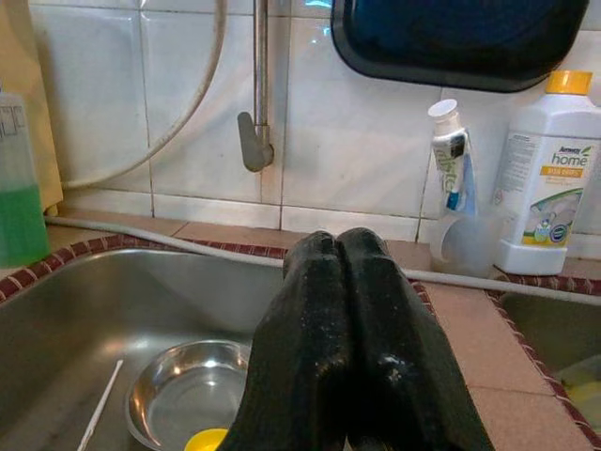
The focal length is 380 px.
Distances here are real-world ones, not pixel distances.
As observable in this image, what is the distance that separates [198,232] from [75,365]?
21.2 centimetres

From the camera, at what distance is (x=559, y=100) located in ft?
1.306

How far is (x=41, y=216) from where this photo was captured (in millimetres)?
403

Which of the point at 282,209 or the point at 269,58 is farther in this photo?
the point at 282,209

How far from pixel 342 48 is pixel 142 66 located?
0.262 m

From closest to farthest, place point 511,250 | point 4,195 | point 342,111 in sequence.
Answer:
point 4,195 → point 511,250 → point 342,111

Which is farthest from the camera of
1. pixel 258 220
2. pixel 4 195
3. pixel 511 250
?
pixel 258 220

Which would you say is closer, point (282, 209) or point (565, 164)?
point (565, 164)

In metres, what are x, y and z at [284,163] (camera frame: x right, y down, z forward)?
(-0.022, -0.078, 0.512)

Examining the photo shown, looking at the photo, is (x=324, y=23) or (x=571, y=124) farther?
(x=324, y=23)

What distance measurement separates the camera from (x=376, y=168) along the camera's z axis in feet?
1.646

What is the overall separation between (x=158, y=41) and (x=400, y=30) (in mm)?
303

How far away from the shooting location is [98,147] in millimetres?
530

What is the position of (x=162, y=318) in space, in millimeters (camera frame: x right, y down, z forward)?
(-179, 128, 490)

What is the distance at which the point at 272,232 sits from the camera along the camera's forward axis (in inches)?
20.78

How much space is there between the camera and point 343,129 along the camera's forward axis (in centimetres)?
49.1

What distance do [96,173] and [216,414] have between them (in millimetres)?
371

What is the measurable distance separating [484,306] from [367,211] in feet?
0.646

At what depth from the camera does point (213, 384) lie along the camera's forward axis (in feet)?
1.470

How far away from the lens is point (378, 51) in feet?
1.397

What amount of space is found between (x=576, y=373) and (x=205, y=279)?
45.7 centimetres

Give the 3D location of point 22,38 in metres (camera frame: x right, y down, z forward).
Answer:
(-0.322, -0.210, 0.435)

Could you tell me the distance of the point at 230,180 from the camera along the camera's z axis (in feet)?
1.727
